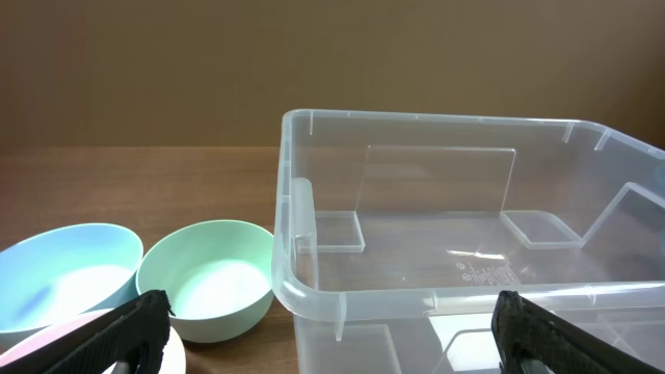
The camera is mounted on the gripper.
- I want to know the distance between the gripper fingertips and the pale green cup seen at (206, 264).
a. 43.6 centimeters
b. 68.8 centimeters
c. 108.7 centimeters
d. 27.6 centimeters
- d
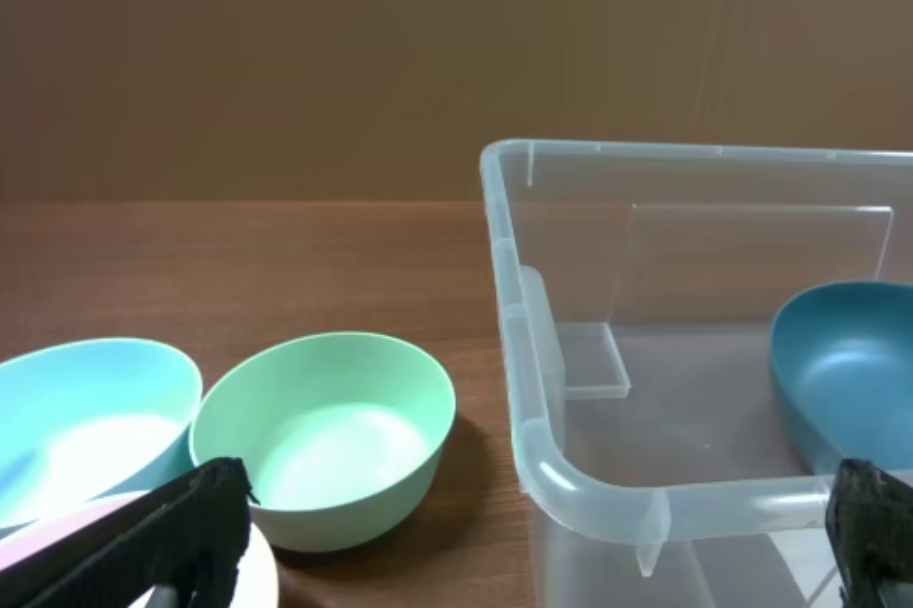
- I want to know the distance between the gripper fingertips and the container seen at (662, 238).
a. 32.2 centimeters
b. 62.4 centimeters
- a
